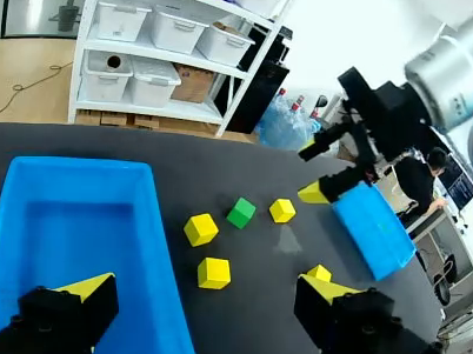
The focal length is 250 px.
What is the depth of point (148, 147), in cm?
42.1
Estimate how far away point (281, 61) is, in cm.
167.7
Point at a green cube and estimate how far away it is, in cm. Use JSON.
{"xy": [241, 211], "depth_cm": 36.8}
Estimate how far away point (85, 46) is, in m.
1.06
